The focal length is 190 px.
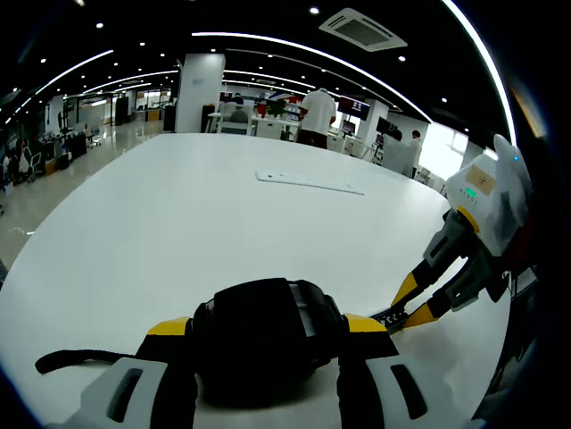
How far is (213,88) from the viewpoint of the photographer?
3853 mm

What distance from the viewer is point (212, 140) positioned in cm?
59.9

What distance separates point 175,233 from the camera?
210 millimetres

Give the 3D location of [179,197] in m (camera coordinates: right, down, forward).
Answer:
(-0.154, -0.042, 0.274)

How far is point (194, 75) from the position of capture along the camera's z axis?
335.5 centimetres

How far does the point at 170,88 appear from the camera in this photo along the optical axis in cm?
386.9

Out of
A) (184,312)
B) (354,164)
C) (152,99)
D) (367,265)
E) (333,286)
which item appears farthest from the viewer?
(152,99)

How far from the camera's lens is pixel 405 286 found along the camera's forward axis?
0.171 metres

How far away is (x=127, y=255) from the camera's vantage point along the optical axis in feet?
0.541

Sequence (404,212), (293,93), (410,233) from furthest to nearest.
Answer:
(293,93), (404,212), (410,233)

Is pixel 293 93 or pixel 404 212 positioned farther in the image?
pixel 293 93

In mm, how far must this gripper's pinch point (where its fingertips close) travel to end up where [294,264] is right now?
94

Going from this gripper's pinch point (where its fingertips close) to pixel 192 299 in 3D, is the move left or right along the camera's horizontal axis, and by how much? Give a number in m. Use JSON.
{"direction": "left", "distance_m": 0.078}

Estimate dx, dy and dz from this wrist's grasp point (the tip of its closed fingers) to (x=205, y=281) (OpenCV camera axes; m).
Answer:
(-0.071, -0.004, 0.052)

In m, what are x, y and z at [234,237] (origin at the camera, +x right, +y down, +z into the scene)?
(-0.051, 0.016, 0.226)

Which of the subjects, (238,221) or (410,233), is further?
(410,233)

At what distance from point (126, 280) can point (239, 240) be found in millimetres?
140

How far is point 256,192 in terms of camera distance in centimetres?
32.7

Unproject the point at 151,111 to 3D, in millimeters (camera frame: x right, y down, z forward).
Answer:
(-3556, -3217, 3813)

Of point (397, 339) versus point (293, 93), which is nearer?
point (397, 339)

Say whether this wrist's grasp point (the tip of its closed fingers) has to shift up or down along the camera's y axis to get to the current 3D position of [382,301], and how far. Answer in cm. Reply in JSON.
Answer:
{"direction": "down", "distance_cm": 2.9}

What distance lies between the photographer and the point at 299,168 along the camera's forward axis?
477mm

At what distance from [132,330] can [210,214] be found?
7.12 inches

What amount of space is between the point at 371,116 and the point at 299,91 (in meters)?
2.523

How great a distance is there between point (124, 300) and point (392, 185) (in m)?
0.738

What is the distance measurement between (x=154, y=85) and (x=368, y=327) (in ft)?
22.193

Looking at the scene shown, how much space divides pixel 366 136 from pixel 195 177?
6.320 meters
